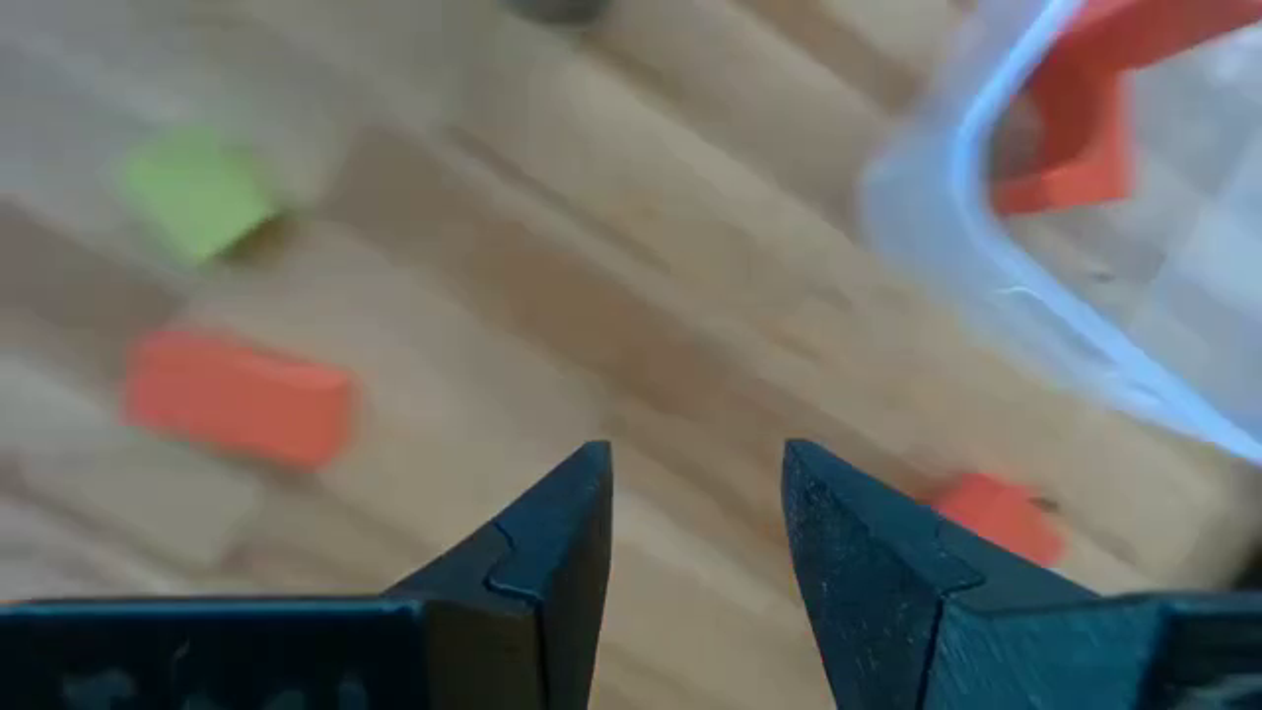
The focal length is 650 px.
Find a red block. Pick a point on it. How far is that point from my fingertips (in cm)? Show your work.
Where the fingertips would meet: pixel (705, 468), depth ≈ 10.9 cm
Red block: pixel (221, 393), depth ≈ 19.9 cm
Ahead = object depth − fingertip depth = 19.9 − 10.9 = 9.0 cm
Right of the fingertips ≈ -14.2 cm
Down from the fingertips ≈ -0.8 cm
Distance = √(ahead² + right² + down²) = √(9.0² + (-14.2)² + (-0.8)²) = 16.8 cm
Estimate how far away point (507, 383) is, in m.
0.221
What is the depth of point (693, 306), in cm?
22.5
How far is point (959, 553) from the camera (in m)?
0.067
